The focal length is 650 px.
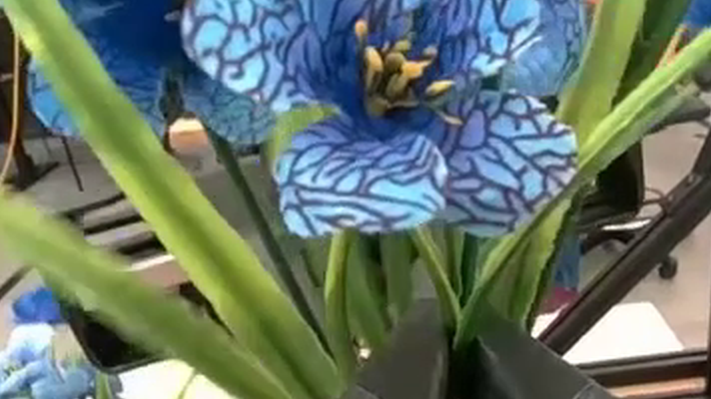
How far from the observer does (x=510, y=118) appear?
0.091 meters

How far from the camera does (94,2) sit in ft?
0.345

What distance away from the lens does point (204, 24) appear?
8.8 cm

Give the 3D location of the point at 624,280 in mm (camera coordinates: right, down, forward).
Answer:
(208, 63, 486)

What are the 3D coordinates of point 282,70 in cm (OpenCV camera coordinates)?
(-1.0, -1.8, 9.1)

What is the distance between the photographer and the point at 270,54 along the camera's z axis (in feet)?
0.295

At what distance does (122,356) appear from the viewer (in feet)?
0.688

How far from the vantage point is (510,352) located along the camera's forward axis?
8.1 cm

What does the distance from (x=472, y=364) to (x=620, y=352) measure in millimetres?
593

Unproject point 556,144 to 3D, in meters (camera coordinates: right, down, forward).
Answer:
(0.028, -0.008, 0.088)

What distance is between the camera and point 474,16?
0.301ft

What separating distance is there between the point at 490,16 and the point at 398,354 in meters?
0.048

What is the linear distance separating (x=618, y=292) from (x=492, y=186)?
1.471ft

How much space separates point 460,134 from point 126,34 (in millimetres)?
57

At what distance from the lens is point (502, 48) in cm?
9.1

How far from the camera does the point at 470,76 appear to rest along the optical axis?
3.67 inches
